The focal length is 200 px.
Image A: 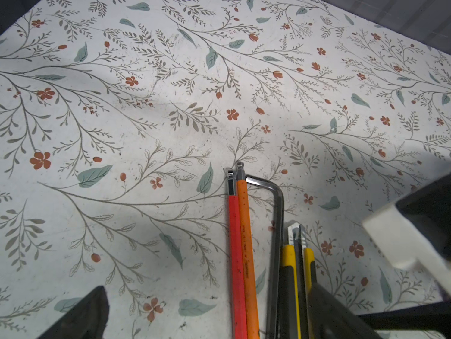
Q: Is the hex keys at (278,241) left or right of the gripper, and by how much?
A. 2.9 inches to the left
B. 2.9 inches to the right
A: B. 2.9 inches to the right
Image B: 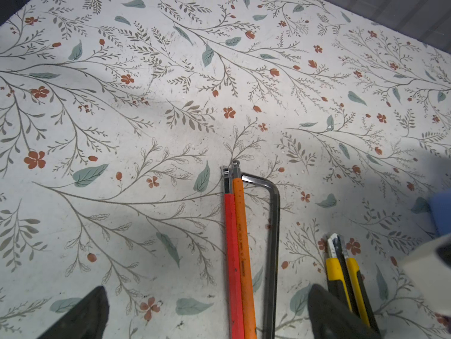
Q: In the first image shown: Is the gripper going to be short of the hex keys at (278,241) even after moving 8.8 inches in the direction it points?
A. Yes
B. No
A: B. No
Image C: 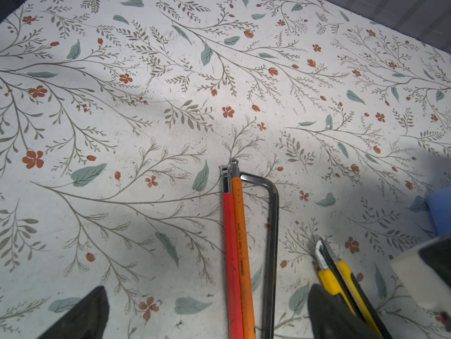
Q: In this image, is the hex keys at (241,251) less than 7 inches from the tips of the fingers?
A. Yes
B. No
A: A. Yes
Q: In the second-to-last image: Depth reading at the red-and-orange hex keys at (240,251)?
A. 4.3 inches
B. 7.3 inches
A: B. 7.3 inches
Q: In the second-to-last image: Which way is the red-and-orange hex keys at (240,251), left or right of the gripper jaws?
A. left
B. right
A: B. right
